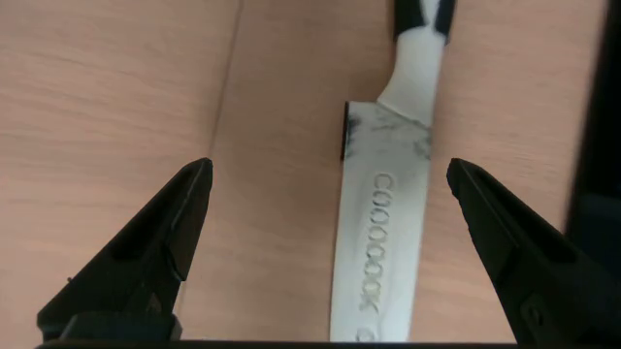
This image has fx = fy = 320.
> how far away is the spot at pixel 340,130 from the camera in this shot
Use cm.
14.5 centimetres
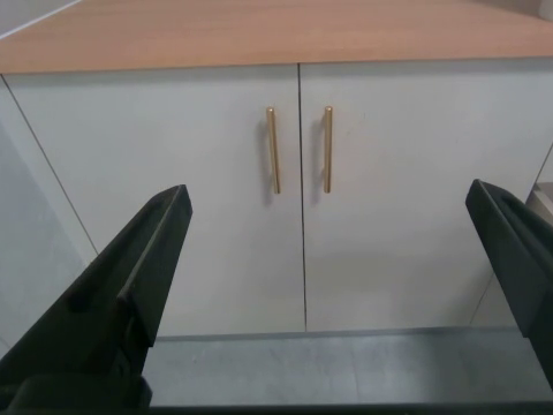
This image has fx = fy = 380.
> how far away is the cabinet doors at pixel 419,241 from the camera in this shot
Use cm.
66.3 centimetres
